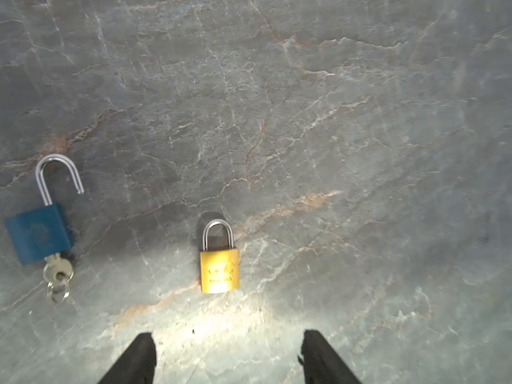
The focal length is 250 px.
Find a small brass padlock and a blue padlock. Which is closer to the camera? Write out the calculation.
Small brass padlock: at (218, 262), depth ≈ 15.5 cm
Blue padlock: at (40, 236), depth ≈ 13.1 cm
Compare the depths: 13.1 < 15.5
Closer to the camera: blue padlock
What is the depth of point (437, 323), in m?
0.217
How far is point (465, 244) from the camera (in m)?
0.220
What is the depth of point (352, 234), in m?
0.190
